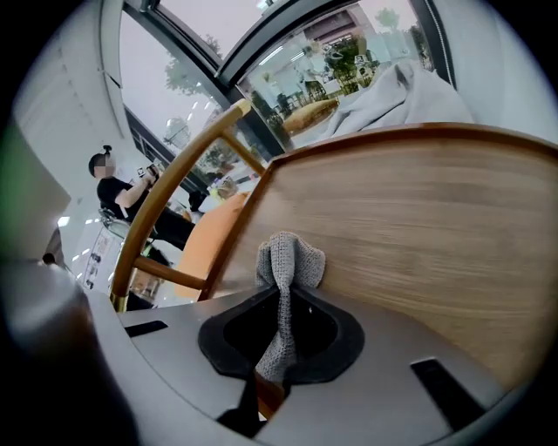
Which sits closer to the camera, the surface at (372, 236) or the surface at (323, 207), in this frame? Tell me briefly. That would be the surface at (372, 236).
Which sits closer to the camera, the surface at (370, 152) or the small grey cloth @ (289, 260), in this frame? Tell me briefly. That would be the small grey cloth @ (289, 260).
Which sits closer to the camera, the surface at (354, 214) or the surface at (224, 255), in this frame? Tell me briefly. That would be the surface at (354, 214).
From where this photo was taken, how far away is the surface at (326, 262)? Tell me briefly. Estimated at 10.4 centimeters.
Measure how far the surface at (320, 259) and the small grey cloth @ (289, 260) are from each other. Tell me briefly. They're about 2.9 centimeters apart.
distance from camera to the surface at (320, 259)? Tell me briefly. 11.2 centimeters from the camera.
